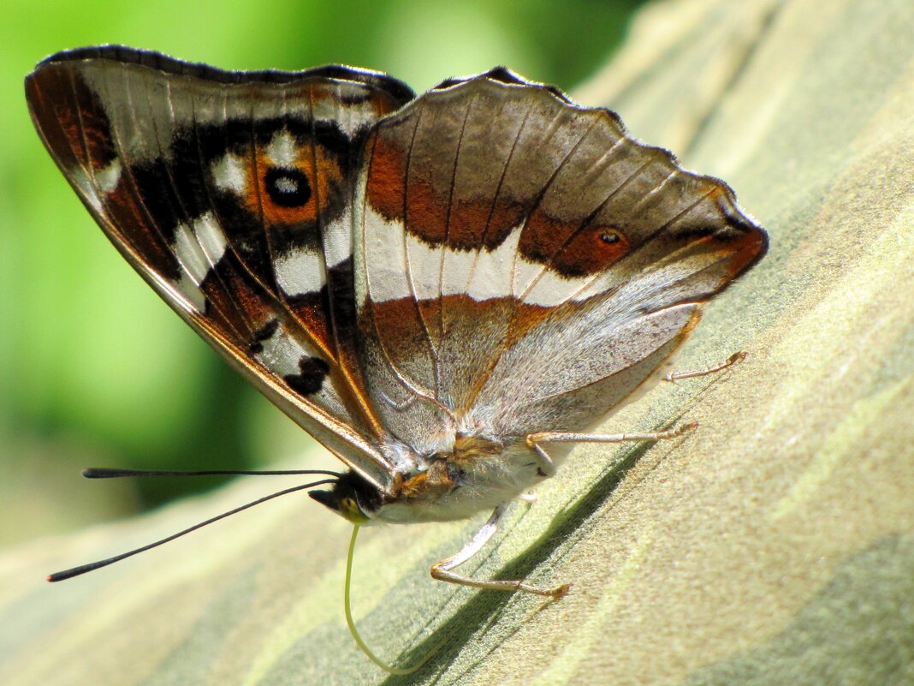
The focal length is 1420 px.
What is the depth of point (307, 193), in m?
0.10
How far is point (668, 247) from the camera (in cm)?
10.4
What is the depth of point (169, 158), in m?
0.10
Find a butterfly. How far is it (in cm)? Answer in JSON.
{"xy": [404, 259], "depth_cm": 10.4}
